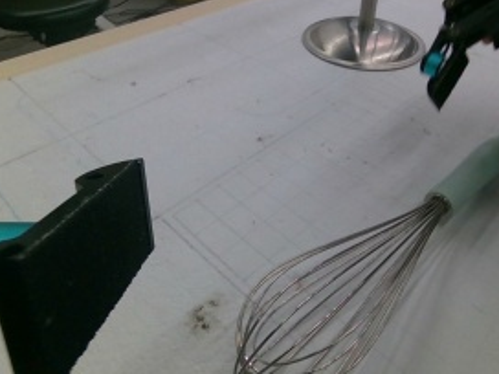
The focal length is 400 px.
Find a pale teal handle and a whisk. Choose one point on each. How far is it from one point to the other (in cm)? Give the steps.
Pale teal handle: at (488, 160), depth ≈ 29.3 cm
Whisk: at (318, 307), depth ≈ 22.3 cm
Gap in the image plane ≈ 15.2 cm
Depth gap = 29.3 - 22.3 = 7.0 cm
Total distance = sqrt(gap in the image plane^2 + depth gap^2) = sqrt(15.2^2 + 7.0^2) = 16.7 cm
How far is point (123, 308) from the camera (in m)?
0.216
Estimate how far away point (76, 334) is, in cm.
6.6
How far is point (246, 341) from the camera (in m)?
0.206
